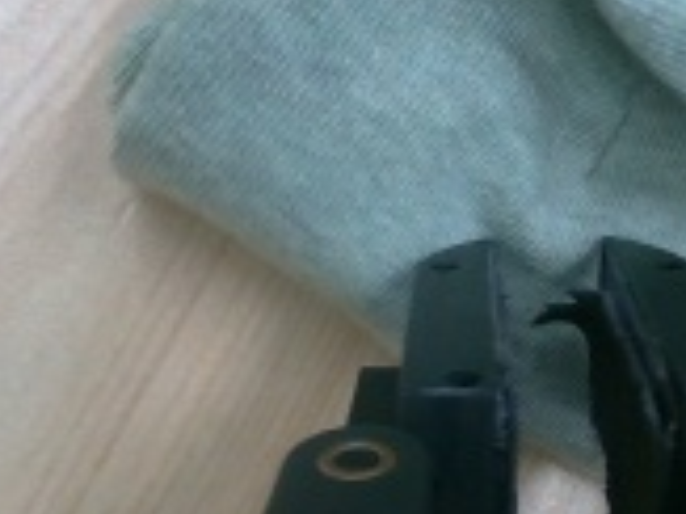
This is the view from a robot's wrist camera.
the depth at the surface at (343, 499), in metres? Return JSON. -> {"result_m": 0.060}
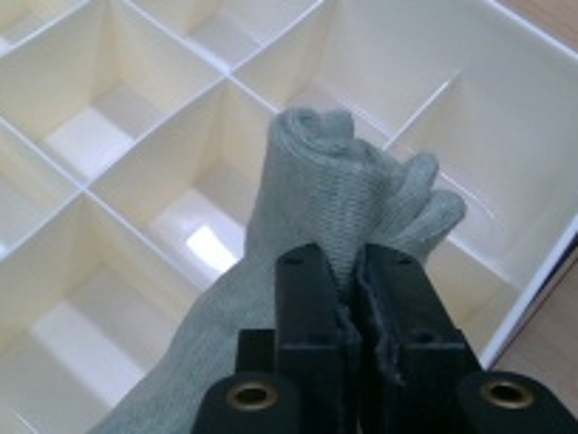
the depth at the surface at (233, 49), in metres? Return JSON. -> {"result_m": 0.278}
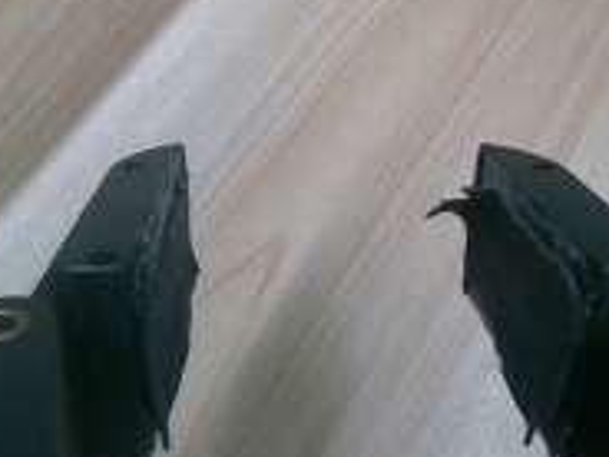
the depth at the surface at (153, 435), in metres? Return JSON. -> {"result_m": 0.083}
